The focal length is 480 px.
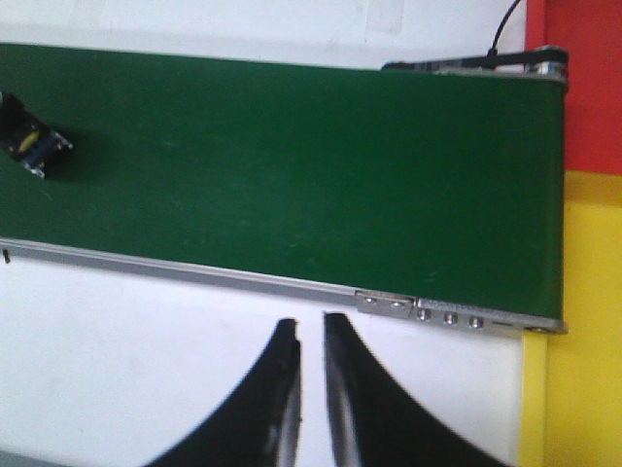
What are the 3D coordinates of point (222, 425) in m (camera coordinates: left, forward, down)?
(0.013, 0.071, 0.030)

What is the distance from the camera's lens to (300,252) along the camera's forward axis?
0.281 meters

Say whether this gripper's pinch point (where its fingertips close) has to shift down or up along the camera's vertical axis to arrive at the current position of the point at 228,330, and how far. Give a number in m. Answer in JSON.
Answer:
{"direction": "down", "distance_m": 0.045}

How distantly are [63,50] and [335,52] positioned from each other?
20.7cm

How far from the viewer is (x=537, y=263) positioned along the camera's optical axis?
26.5 centimetres

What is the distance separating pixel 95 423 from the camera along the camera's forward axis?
0.332 m

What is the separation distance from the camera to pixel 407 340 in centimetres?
32.7

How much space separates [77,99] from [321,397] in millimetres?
262

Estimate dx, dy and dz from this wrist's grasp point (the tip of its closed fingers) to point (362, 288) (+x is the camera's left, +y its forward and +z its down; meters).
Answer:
(-0.028, 0.155, 0.006)

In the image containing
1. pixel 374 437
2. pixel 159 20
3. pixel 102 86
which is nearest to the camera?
pixel 374 437

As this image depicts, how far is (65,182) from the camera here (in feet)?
1.026

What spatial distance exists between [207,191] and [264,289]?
9.0cm

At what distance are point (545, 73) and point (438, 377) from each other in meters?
0.205

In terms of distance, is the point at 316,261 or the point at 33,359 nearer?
the point at 316,261

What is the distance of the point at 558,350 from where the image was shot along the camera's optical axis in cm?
31.3

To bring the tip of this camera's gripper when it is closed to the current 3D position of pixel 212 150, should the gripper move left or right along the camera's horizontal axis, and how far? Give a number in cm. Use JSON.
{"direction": "left", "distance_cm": 6.5}

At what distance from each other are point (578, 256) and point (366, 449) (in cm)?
31.4

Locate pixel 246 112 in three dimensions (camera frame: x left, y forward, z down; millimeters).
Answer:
(40, 313, -72)

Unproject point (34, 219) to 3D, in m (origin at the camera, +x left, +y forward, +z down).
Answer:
(0.174, 0.307, -0.002)

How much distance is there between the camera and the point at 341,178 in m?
0.292

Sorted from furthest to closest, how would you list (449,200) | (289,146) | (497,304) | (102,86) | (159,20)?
(159,20), (102,86), (289,146), (449,200), (497,304)

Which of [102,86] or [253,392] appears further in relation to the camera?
[102,86]

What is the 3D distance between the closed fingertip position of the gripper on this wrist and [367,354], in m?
0.026

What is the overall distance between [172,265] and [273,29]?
9.30 inches

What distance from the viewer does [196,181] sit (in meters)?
0.302

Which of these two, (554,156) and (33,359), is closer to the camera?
(554,156)

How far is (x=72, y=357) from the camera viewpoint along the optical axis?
0.348 metres
